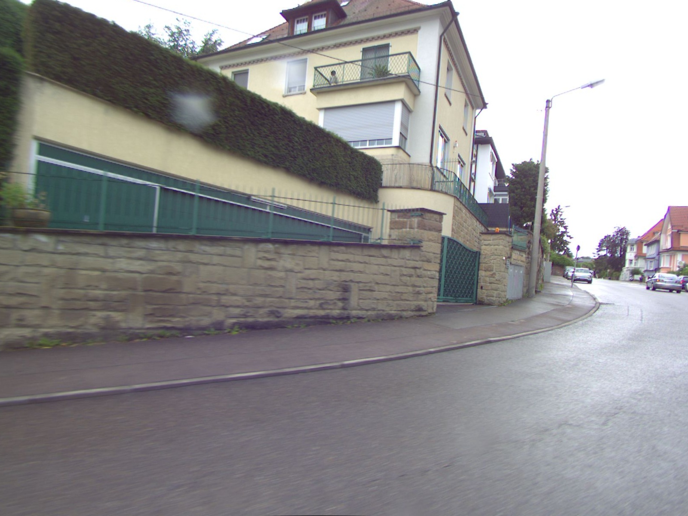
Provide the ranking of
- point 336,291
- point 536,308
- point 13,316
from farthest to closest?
1. point 536,308
2. point 336,291
3. point 13,316

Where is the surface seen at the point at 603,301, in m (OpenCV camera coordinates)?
(10.89, 1.76, 18.42)

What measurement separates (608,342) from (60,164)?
11.5 m

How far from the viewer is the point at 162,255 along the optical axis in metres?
7.45

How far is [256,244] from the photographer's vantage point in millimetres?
8464

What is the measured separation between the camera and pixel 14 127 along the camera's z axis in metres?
7.17

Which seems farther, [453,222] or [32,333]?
[453,222]

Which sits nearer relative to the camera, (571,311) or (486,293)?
(571,311)

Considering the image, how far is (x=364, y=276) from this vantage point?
33.4 ft

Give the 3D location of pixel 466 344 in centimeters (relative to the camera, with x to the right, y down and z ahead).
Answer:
(240, 163, 845)

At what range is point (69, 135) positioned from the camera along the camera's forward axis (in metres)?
7.86

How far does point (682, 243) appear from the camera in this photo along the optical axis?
7040 cm

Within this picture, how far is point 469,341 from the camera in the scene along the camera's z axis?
8638mm

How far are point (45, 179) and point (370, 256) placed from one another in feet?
22.7

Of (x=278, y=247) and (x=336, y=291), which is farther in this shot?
(x=336, y=291)

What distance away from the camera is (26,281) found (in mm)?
6381

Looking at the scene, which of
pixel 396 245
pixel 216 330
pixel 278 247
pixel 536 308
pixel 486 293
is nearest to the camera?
pixel 216 330

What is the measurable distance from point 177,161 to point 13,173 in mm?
3394

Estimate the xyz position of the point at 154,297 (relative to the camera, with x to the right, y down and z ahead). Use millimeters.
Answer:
(-3384, 682, 7393)

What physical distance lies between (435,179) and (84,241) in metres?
17.4

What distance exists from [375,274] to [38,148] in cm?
738

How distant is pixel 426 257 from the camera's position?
1165cm

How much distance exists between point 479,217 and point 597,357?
68.0 feet
